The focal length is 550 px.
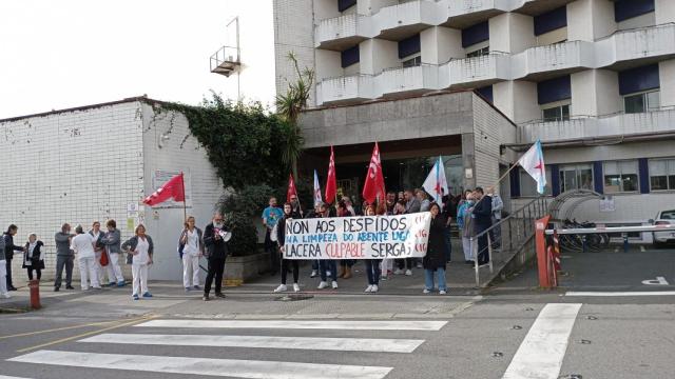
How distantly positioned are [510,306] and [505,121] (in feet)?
51.4

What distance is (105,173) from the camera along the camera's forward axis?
1570cm

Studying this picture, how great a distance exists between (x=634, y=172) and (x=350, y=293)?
64.7 feet

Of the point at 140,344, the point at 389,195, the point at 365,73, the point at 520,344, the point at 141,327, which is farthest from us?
the point at 365,73

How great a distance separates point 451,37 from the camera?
3030cm

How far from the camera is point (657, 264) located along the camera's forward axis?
14.2 meters

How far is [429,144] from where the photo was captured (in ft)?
68.8

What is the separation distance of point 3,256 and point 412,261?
33.6 feet

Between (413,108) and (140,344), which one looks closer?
(140,344)

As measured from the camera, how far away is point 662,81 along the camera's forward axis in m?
25.2

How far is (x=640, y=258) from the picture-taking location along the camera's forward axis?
1595 centimetres

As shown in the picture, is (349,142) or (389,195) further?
(349,142)

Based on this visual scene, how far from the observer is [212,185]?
17297 millimetres

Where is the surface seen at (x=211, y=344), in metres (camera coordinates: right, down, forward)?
(-1.77, 2.19, 7.70)

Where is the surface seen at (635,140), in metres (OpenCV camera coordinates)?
(13.53, -2.23, 24.86)

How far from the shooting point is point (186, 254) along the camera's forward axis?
13266mm

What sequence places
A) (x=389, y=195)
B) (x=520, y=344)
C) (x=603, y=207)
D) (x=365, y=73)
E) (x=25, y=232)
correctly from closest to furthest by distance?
1. (x=520, y=344)
2. (x=389, y=195)
3. (x=25, y=232)
4. (x=603, y=207)
5. (x=365, y=73)

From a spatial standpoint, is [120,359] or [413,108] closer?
[120,359]

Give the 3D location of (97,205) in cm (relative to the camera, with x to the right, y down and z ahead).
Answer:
(-694, 47, 1584)

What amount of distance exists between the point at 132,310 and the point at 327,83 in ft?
71.2

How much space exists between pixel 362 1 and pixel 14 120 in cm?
2044

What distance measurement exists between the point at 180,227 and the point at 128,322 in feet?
19.7

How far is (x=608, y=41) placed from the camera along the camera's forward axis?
2588 centimetres
